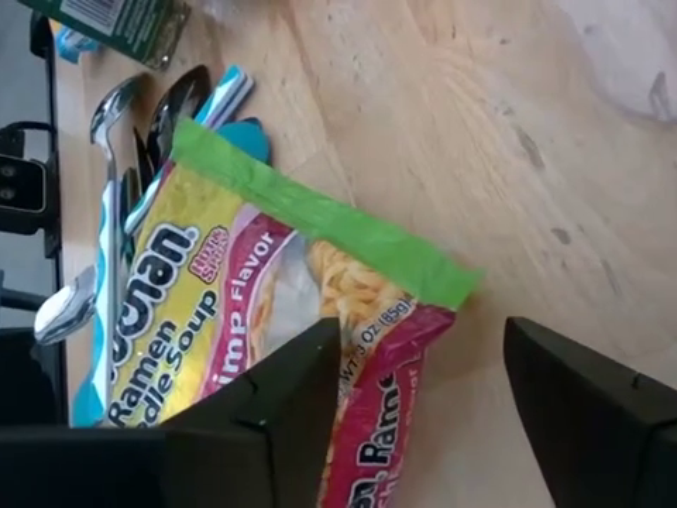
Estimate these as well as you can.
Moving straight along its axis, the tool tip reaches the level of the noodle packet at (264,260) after 0.03 m.
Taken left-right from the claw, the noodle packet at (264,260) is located 0.05 m left.
